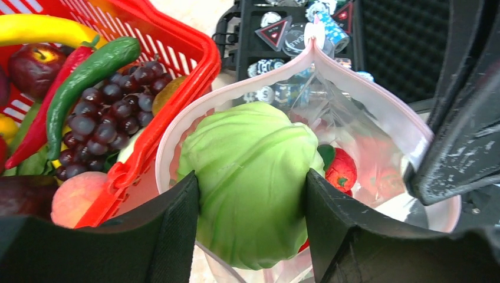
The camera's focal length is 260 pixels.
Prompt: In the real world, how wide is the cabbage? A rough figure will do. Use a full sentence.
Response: The estimated width of the cabbage is 7 centimeters.

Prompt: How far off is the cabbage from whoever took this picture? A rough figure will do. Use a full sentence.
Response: The distance from the camera to the cabbage is 13 centimeters.

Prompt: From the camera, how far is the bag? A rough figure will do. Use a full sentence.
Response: From the lens, the bag is about 13 centimeters away.

